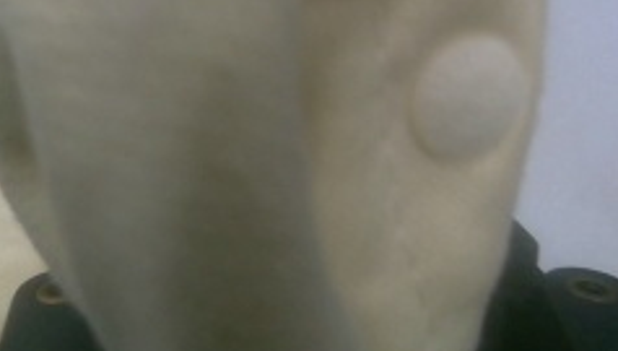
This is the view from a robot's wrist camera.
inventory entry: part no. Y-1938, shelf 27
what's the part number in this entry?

it's Y-1938

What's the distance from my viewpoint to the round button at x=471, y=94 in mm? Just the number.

59

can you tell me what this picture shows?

a blurry close-up of pale beige and greyish fabric with a round button on it, with dark gripper parts at the bottom corners.

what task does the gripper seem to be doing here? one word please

holding

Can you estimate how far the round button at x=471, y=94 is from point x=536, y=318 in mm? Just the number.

34

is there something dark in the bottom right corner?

yes, there is

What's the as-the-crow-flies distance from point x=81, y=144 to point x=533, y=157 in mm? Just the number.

223

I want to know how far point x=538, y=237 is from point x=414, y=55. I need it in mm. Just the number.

177

